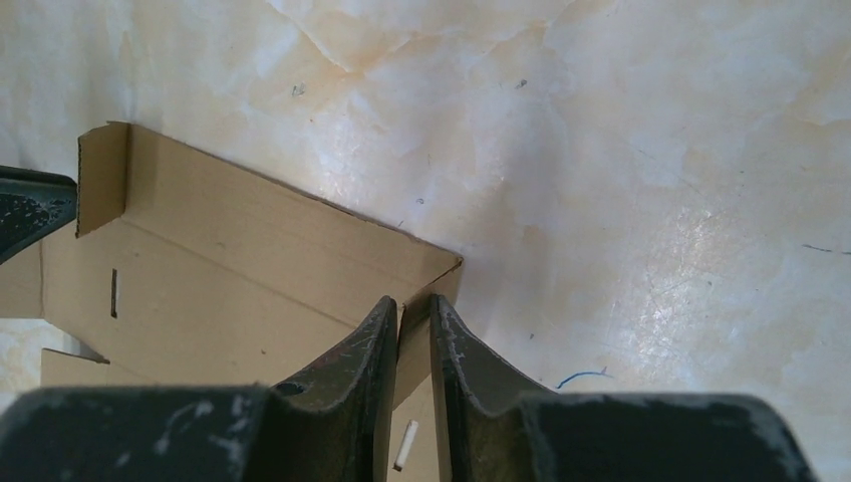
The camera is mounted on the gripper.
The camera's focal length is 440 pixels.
From the jaws, how far left or right is the box at (211,276)?

9.9cm left

how far do the fingers have to go forward to get to the box at (211,276)

~4.1cm

